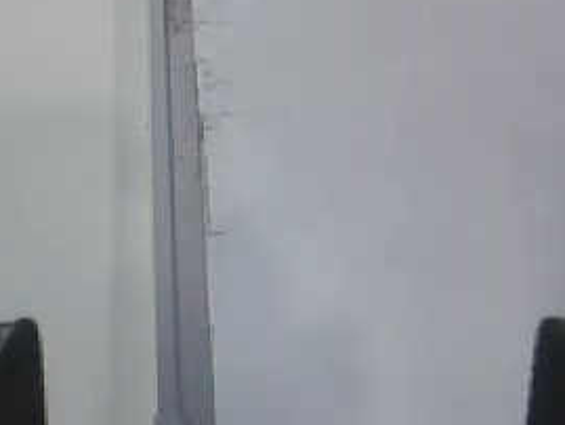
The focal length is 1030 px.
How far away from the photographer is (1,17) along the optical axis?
0.42m

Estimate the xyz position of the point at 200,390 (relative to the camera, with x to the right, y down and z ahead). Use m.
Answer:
(-0.026, 0.055, 0.329)

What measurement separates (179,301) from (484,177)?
119mm

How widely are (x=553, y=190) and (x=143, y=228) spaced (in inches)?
5.79

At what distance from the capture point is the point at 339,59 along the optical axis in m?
0.41

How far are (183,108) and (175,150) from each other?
0.066 feet

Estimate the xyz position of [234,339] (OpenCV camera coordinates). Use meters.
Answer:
(-0.016, 0.041, 0.339)

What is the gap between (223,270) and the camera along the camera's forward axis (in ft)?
1.16

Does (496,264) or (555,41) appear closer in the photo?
(496,264)

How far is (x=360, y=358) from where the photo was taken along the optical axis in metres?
0.34

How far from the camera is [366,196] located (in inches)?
14.60

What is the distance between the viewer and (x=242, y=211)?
1.203ft

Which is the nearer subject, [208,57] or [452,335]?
[452,335]

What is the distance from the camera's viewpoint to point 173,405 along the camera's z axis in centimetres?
32.7

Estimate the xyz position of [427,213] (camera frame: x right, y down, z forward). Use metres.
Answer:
(0.051, 0.000, 0.367)

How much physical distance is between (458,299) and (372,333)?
3.2 centimetres

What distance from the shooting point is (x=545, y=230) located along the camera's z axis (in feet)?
1.20

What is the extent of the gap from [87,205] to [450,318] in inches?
5.23

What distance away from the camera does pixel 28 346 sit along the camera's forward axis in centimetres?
11.2

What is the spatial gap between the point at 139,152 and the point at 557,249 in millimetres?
154
